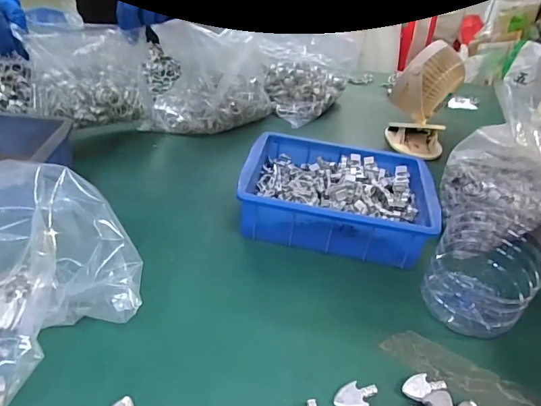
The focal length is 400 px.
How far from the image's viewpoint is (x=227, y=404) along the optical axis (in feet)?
1.15

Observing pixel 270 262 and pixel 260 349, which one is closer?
pixel 260 349

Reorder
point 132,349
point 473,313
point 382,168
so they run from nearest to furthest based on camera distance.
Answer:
point 132,349, point 473,313, point 382,168

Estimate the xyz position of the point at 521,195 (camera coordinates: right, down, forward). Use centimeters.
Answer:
(32.1, -0.9, 51.2)

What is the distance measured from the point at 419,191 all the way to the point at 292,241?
0.620 feet

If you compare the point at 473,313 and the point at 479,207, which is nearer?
the point at 473,313

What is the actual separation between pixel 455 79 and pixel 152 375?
25.47 inches

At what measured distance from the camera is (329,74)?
88.3cm

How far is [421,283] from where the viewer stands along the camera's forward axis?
0.47 metres

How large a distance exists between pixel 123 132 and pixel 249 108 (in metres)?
0.23

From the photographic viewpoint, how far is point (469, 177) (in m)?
0.52

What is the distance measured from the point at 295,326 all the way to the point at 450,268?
213 millimetres

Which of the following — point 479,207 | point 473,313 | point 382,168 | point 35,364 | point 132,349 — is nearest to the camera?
point 35,364

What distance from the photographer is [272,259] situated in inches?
19.22

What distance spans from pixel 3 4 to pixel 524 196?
761 millimetres

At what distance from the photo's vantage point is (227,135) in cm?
74.5

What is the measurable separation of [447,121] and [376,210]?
58.8cm

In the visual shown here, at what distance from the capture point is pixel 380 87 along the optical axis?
1006 mm

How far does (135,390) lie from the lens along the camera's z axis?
346 millimetres

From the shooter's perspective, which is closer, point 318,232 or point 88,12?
point 318,232

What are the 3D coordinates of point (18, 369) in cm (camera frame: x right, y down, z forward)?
(-20.7, 13.7, 32.9)

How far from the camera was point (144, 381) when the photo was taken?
0.35 metres

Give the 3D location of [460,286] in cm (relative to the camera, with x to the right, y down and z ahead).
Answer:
(22.3, 9.9, 47.2)
